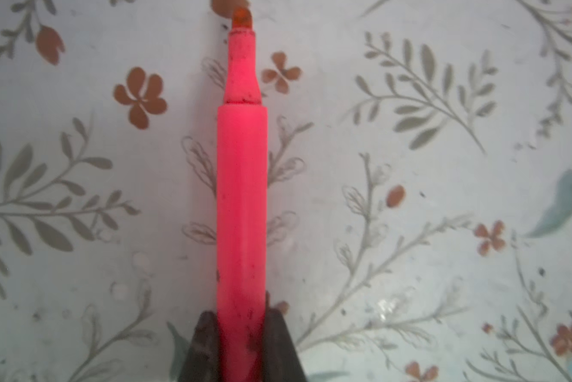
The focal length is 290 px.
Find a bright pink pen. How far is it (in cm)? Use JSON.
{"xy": [243, 114], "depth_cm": 7.8}
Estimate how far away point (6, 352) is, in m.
0.096
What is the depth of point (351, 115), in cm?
9.6
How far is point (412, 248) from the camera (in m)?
0.102
